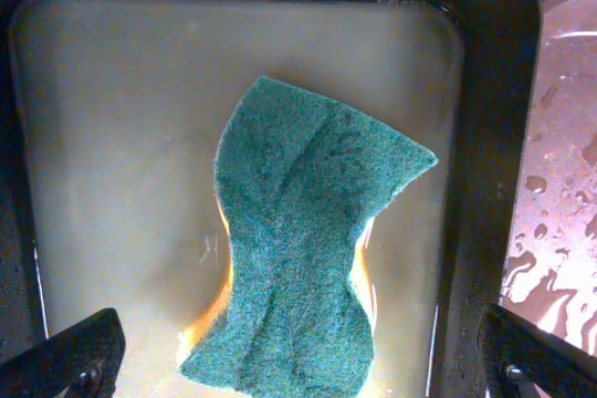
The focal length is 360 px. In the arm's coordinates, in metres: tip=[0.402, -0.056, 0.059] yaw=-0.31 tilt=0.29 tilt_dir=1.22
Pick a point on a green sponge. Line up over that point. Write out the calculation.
Green sponge: pixel (304, 226)
Where the gripper would land: (299, 277)
Error right in the picture ≈ 0.002 m
Error up in the picture ≈ 0.020 m
Picture right, in the arm's axes = (cos(yaw), sin(yaw)) = (cos(-0.31), sin(-0.31)) = (0.952, -0.305)
Picture up, in the arm's axes = (-sin(yaw), cos(yaw)) = (0.305, 0.952)
Move = error right × picture right + error up × picture up = 0.002 × (0.952, -0.305) + 0.020 × (0.305, 0.952) = (0.008, 0.018) m
Target = tip + move = (0.402, -0.056) + (0.008, 0.018) = (0.410, -0.038) m
Distance to move = √(0.008² + 0.018²) = 0.01970 m
Lined up before the move (within 0.02 m)? 0.01970 < 0.02, so yes
